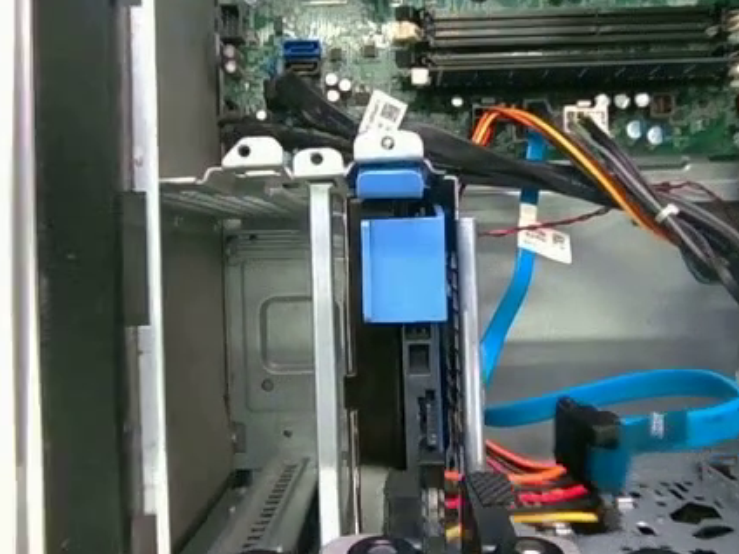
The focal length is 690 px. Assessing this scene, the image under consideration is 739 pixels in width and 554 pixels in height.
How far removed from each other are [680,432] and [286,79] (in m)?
0.193

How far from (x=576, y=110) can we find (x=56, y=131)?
20.7cm

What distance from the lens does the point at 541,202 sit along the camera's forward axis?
0.277 meters

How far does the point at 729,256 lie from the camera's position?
24.4 cm

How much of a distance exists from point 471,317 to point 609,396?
0.058 metres

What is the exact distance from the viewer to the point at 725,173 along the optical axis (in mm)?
313

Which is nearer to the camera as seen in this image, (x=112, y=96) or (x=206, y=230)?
(x=112, y=96)

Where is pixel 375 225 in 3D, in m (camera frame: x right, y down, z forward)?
(0.002, -0.013, 0.173)

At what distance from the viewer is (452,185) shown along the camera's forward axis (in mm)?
184

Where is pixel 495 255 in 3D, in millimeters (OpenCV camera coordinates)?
(60, -11, 328)

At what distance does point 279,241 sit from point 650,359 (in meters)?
0.186

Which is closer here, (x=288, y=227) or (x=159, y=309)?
(x=159, y=309)

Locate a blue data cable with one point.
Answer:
[706,424]

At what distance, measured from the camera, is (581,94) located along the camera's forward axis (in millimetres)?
302

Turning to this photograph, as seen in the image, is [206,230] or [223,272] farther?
[223,272]

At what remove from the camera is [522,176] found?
0.838 ft

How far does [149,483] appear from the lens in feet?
0.551

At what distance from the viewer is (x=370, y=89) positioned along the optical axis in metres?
0.312
